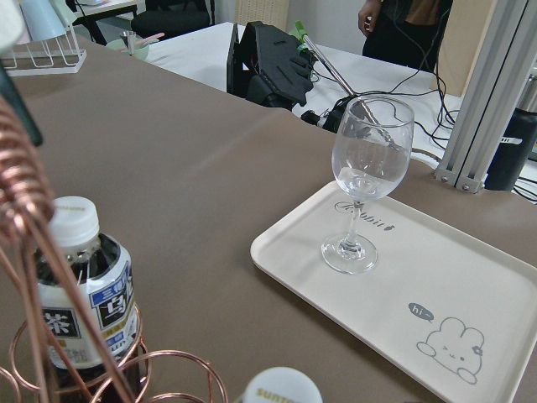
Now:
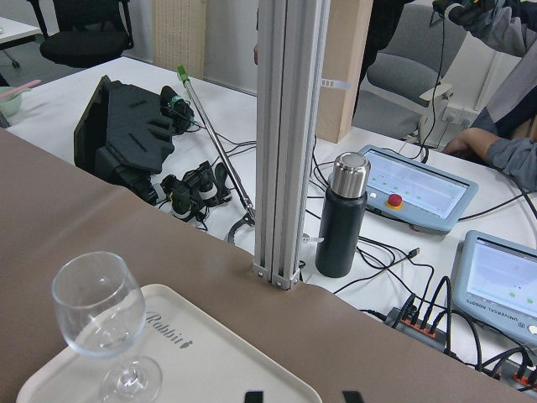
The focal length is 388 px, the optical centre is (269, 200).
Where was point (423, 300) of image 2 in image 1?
out of view
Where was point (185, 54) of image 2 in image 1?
hidden
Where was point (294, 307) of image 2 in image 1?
[486, 207]
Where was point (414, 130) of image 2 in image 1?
hidden
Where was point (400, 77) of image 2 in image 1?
hidden
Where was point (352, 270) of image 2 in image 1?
hidden
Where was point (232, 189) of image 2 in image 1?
hidden
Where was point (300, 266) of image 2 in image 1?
hidden
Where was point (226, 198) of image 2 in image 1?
hidden
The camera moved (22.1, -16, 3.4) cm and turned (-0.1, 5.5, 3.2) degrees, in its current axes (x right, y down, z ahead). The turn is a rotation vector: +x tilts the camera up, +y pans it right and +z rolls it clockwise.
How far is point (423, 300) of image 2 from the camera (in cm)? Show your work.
In image 1: out of view, so can't triangulate
Estimated depth ≈ 66.7 cm
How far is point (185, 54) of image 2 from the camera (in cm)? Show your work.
In image 1: hidden, so can't triangulate
Estimated depth ≈ 258.2 cm
